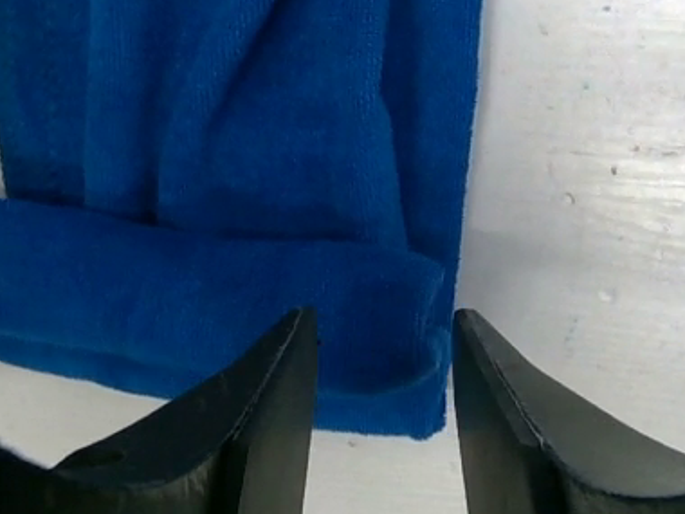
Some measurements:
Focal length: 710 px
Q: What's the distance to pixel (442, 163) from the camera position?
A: Close to 180 mm.
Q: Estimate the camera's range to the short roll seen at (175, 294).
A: The camera is 186 mm from the short roll seen at (175, 294).
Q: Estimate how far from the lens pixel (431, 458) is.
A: Approximately 231 mm.
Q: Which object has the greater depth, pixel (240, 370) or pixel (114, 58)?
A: Pixel (114, 58) is more distant.
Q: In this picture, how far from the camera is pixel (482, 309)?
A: Depth: 209 mm.
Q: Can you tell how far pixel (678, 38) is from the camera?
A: I'd estimate 172 mm.
